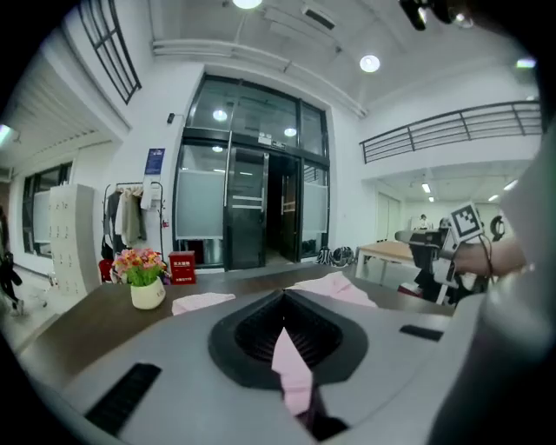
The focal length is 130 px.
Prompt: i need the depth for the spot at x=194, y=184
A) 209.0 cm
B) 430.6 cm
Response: A

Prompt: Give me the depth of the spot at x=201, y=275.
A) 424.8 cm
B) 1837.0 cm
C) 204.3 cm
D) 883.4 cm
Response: C

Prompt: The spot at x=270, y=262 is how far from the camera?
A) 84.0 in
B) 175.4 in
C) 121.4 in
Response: C

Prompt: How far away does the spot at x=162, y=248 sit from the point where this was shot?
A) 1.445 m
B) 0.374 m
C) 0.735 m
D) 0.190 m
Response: A

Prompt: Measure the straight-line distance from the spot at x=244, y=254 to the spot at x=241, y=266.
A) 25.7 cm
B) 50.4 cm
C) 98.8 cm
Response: A

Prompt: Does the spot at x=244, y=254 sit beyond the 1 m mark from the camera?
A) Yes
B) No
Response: A

